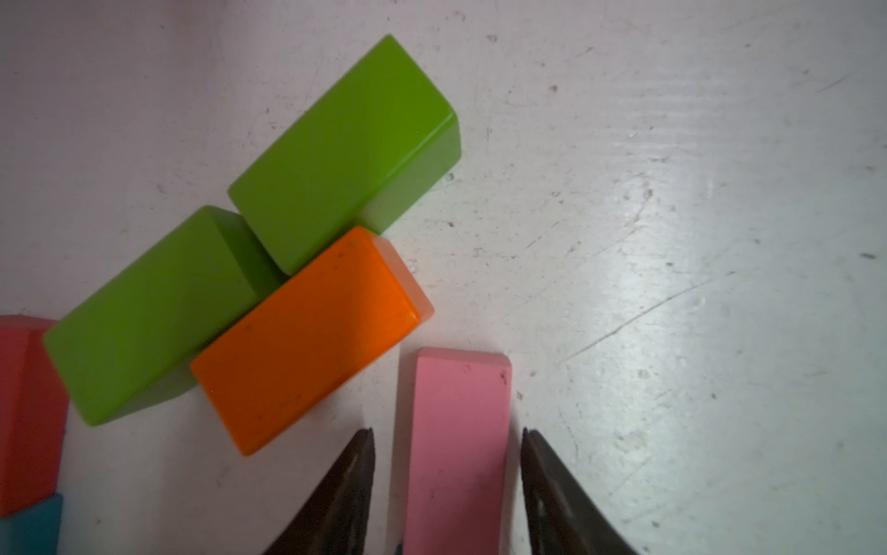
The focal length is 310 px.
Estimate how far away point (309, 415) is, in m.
0.110
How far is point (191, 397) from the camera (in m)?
0.114
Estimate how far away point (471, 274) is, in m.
0.106
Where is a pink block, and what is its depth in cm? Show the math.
Position in the image: (459, 397)
Endpoints: (409, 451), (506, 457)
Size in the image = sqrt((506 - 409)**2 + (457 - 451)**2) = 97 px
Real size ~ 2.8 cm
Distance = focal length * real size / size in the image = 310 * 2.8 / 97 = 8.9 cm
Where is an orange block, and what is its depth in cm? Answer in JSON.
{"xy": [306, 335], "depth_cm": 8.1}
